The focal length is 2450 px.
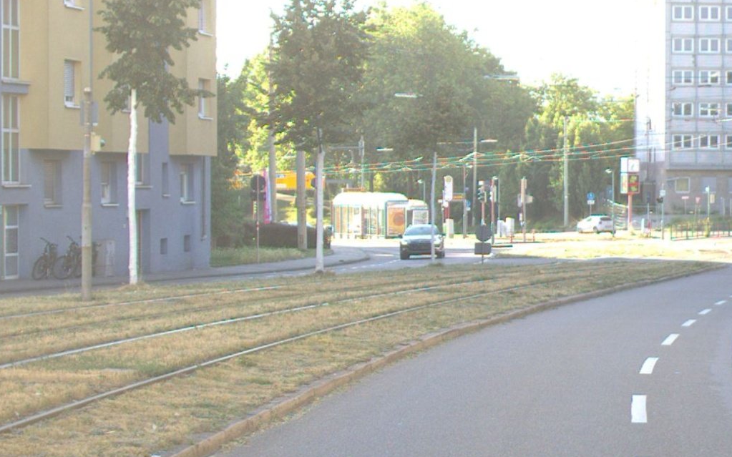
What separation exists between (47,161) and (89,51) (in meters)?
3.39

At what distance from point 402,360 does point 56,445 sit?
11.1 metres

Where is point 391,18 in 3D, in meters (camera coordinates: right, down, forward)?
(0.69, -5.57, 65.38)

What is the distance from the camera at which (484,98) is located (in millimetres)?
79412

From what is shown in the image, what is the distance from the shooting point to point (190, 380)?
19.6m

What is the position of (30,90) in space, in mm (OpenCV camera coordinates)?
(-9038, -3690, 66648)

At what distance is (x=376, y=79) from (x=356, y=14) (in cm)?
259

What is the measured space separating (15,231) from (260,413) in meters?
48.1

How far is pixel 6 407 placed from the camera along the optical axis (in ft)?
54.2

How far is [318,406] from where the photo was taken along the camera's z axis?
19512 millimetres

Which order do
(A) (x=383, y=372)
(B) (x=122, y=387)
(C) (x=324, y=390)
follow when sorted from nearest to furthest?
(B) (x=122, y=387) < (C) (x=324, y=390) < (A) (x=383, y=372)

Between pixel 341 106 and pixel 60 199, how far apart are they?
9191 millimetres

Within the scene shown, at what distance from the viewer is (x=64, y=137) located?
67339 millimetres

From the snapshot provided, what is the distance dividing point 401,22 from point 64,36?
933cm

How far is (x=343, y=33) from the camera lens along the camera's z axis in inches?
2568

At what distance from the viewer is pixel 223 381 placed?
19874 mm

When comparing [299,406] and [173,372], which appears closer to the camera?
[299,406]

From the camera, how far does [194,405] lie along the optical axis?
17654 millimetres

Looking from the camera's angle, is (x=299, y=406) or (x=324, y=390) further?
(x=324, y=390)

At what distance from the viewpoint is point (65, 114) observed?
67.3m

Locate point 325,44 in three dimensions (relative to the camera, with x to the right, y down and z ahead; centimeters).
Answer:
(-104, -472, 6360)

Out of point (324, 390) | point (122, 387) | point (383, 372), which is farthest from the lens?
point (383, 372)
